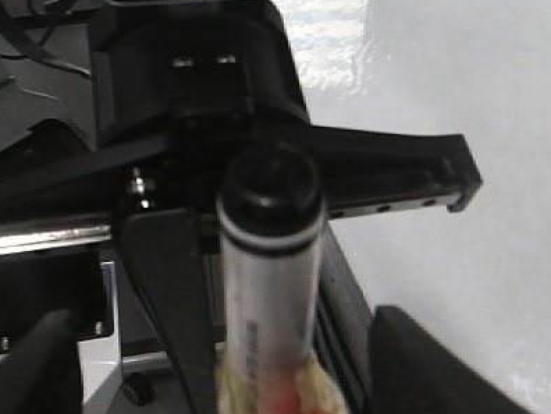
Is the surface at (373, 301) nearer the camera than the surface at (253, 287), or is it the reverse? Reply in plain English. It's the surface at (253, 287).
The surface at (205, 392) and the capped marker located at (269, 271): which is further from the camera? Reply in plain English. The surface at (205, 392) is further.
depth of the surface at (202, 142)
Answer in centimetres. Reply in plain English. Roughly 17.0 centimeters from the viewpoint.
Distance of the surface at (209, 381) from the lens in centimetres? Reply in plain English. About 18.4 centimeters.
What's the distance from my viewpoint to the surface at (132, 163) in centimetres? Reply in plain English. The camera is 17.1 centimeters from the surface at (132, 163).
